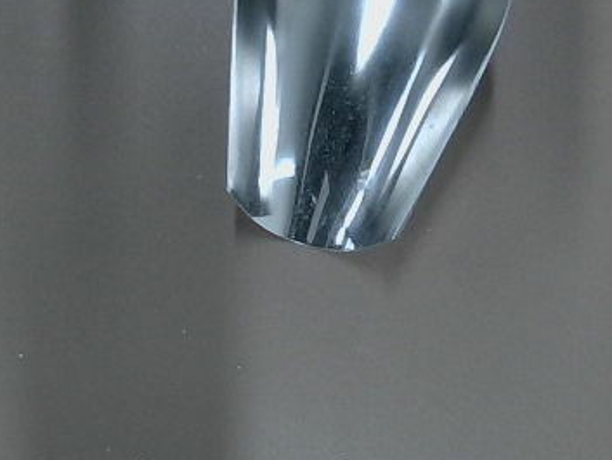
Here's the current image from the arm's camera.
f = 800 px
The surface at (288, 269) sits 32.7 centimeters from the camera.
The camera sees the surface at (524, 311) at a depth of 32.3 centimeters.
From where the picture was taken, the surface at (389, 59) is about 30.2 centimeters away.
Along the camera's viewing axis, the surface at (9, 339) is 33.0 centimeters out.
